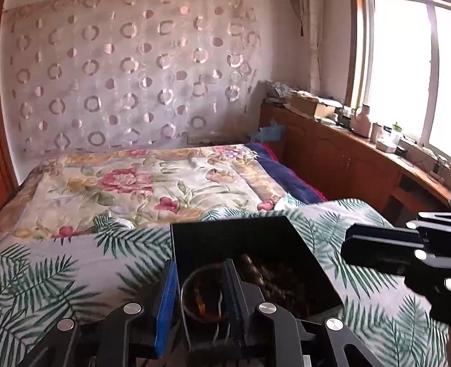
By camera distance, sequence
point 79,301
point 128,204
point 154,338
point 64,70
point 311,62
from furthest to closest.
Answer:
point 311,62, point 64,70, point 128,204, point 79,301, point 154,338

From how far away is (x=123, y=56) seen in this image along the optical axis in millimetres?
1485

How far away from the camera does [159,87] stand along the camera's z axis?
1.740 m

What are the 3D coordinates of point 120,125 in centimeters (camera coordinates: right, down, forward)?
(-89.2, -52.4, 174.2)

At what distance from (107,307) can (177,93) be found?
6.295 ft

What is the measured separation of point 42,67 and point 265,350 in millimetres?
2147

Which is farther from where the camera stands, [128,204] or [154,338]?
[128,204]

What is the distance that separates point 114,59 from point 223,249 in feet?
6.160

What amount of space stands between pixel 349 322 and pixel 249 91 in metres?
2.157

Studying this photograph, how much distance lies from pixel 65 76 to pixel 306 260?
202.8cm

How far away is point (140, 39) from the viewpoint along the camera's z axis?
1.477 metres

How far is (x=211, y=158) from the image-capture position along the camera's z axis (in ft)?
4.126

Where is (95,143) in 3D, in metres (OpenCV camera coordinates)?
(-1.121, -0.383, 1.704)

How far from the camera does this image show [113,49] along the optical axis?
1416 millimetres

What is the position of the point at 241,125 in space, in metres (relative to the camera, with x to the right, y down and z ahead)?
(0.170, -0.577, 2.183)

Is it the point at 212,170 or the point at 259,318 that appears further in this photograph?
the point at 212,170

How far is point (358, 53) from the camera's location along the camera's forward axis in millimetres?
1452

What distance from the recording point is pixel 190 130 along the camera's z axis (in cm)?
202.6

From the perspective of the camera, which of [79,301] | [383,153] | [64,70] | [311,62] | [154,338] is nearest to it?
[154,338]

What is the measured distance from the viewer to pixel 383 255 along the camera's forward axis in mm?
94

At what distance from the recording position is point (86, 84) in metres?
1.453

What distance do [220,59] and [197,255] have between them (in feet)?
6.516

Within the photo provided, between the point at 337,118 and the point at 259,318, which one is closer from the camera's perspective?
the point at 259,318
